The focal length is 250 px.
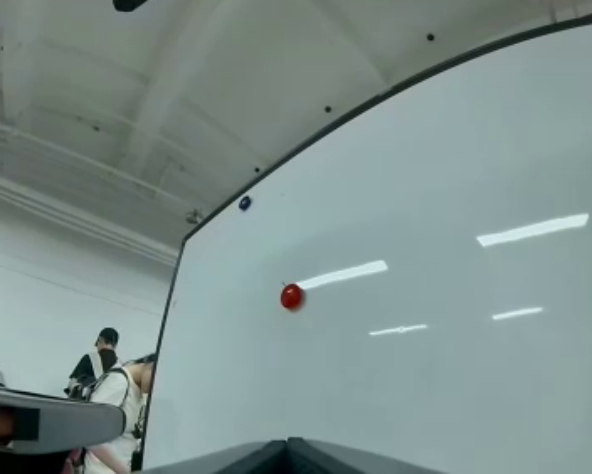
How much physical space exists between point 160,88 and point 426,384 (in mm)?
2894

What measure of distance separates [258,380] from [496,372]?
24.1cm

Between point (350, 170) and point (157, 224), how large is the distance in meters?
2.960

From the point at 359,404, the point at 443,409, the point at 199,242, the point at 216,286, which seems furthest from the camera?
the point at 199,242

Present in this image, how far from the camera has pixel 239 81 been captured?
2.276 metres

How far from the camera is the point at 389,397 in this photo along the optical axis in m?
0.165

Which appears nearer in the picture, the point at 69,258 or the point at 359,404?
the point at 359,404

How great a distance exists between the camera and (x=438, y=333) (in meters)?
0.169

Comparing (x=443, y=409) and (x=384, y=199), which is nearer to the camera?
(x=443, y=409)

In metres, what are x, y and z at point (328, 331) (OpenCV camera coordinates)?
(0.033, 0.092, 0.235)

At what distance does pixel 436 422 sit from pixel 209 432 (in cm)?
29.8

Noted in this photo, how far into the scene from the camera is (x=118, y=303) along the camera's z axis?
2.394m

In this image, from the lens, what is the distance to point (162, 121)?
2471mm

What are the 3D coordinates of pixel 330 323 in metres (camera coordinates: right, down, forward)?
(0.035, 0.084, 0.239)

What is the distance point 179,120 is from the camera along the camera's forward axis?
2.509m

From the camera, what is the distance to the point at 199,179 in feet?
10.112

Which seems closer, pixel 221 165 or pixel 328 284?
pixel 328 284

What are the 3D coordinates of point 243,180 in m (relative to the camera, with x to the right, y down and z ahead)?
(-0.625, -0.688, 3.111)

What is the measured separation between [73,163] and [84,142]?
12.51 inches

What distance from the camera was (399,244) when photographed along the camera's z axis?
0.234 metres

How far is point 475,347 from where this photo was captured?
147 millimetres

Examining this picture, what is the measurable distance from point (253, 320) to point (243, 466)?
26.5 centimetres

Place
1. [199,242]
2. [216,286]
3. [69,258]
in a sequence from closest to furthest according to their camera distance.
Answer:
[216,286] < [199,242] < [69,258]
